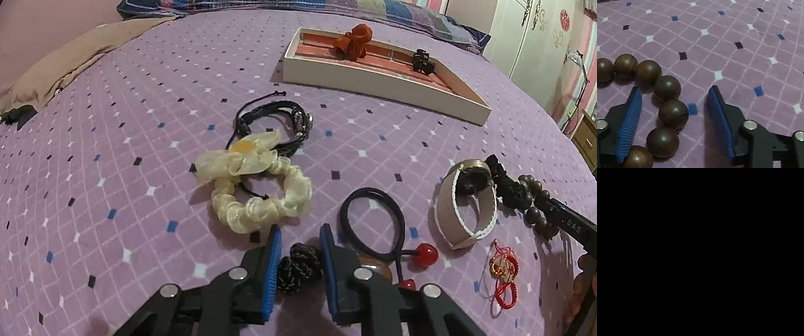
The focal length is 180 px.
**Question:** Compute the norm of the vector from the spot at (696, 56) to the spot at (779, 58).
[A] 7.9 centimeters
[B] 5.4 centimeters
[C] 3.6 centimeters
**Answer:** A

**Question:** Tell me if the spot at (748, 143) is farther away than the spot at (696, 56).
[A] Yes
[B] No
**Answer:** B

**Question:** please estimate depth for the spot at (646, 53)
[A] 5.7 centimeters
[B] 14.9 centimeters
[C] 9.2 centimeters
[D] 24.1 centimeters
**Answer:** B

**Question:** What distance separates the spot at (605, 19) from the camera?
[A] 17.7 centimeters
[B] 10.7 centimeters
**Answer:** A

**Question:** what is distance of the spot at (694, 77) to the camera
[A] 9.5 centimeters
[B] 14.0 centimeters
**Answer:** B

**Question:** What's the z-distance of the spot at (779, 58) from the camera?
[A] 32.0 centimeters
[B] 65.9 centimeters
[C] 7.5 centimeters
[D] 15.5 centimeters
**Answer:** D

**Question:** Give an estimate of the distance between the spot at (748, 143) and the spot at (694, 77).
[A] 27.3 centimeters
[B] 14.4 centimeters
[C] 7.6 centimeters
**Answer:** C

